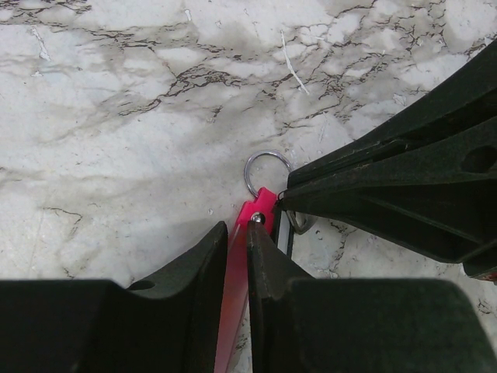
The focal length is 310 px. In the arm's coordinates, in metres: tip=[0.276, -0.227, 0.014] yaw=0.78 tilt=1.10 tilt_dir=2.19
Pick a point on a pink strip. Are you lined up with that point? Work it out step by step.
Pink strip: pixel (262, 203)
Going straight down, the gripper lands at: (235, 228)
Offset right in the picture ~ 0.014 m
Offset up in the picture ~ 0.013 m
Picture right, in the arm's axes = (cos(yaw), sin(yaw)) = (cos(0.78), sin(0.78)) = (0.711, 0.703)
Picture up, in the arm's axes = (-sin(yaw), cos(yaw)) = (-0.703, 0.711)
Move = offset right * picture right + offset up * picture up = 0.014 * (0.711, 0.703) + 0.013 * (-0.703, 0.711) = (0.001, 0.019) m
Target = tip + move = (0.276, -0.227) + (0.001, 0.019) = (0.277, -0.208) m
Distance to move = sqrt(0.001**2 + 0.019**2) = 0.019 m
Lined up (within 0.02 m)? 0.019 < 0.02, so yes
